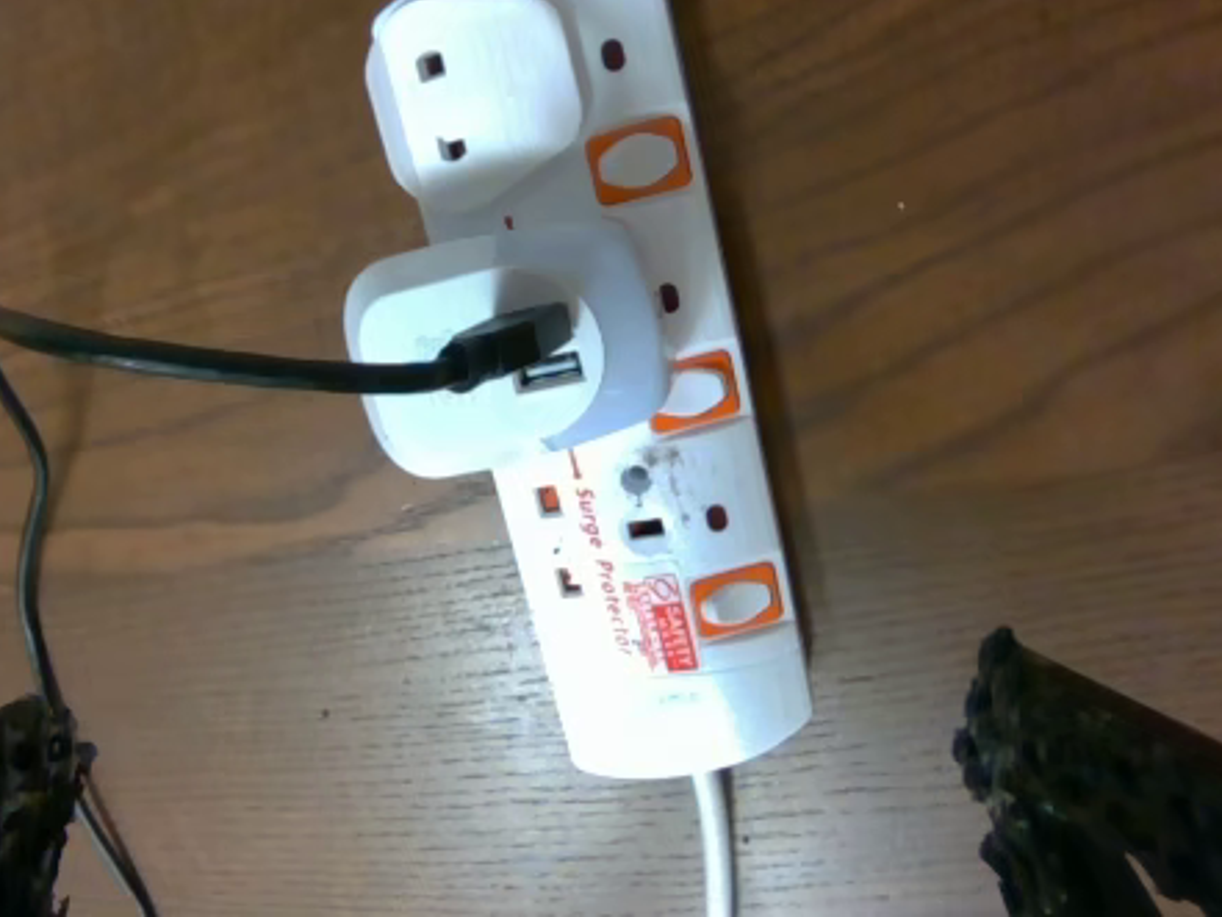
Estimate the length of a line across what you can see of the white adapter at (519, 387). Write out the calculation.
Physical span: about 8.5 cm
Endpoints: (371, 419), (734, 342)
Apparent span = sqrt((734 - 371)^2 + (419 - 342)^2) = 371 px
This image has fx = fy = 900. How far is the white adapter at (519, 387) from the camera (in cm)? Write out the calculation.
Depth = focal length * physical span / apparent span = 900 * 8.5 / 371 = 20.6 cm
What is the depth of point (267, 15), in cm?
24.1
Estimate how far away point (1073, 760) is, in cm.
7.2
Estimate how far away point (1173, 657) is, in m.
0.22
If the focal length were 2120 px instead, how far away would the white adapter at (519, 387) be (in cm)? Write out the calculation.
Depth = focal length * physical span / apparent span = 2120 * 8.5 / 371 = 48.6 cm
